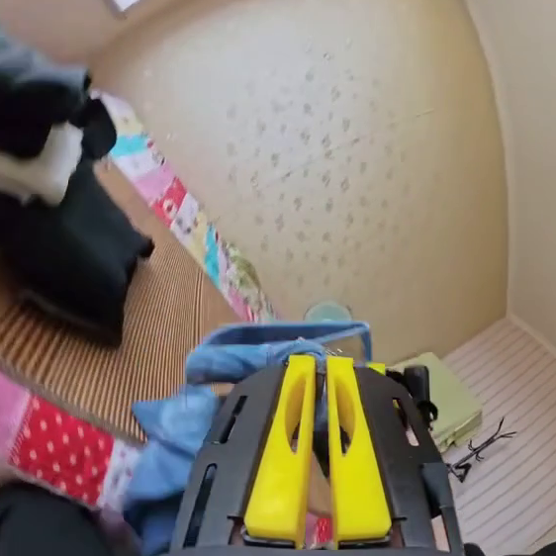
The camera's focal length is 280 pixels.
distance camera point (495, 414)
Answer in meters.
2.002 meters
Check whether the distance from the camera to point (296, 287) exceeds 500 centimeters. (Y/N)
N
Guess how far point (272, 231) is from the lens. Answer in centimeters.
197.2 centimeters
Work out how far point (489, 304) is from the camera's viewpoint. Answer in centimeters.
262.2 centimeters
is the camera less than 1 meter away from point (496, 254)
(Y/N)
N
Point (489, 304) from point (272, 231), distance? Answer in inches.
101.2 inches
